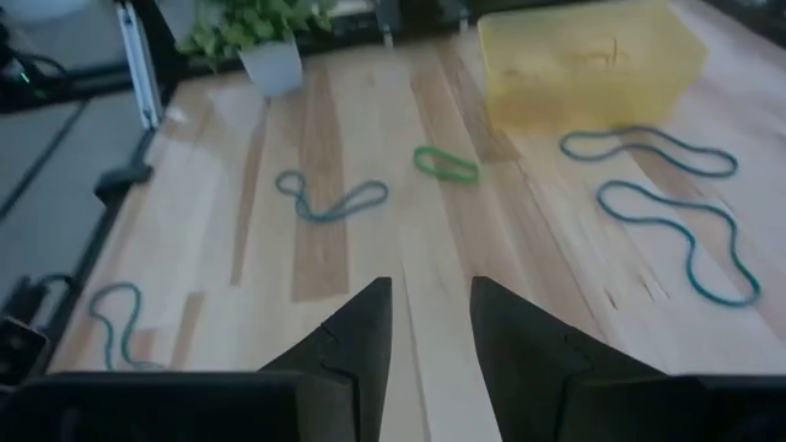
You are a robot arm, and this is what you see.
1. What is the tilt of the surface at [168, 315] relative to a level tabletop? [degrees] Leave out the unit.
0
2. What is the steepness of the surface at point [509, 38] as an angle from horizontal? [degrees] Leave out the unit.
83
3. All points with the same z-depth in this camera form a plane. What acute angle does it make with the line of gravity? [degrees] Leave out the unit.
49
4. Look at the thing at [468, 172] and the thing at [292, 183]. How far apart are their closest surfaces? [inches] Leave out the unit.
1.5
